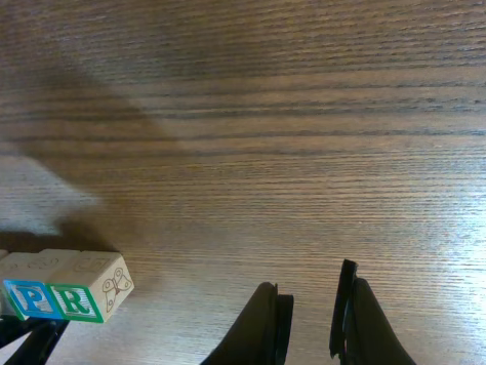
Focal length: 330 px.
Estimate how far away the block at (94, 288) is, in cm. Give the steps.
True span ≈ 4.0 cm
Opposite edges: (72, 261), (113, 312)
Apparent span = √((113 - 72)² + (312 - 261)²) = 65 px
Depth = focal length · true span / apparent span = 330 · 4.0 / 65 = 20.3 cm
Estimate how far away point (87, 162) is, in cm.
18.5
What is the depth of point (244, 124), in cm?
15.8
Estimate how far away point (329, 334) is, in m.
0.061
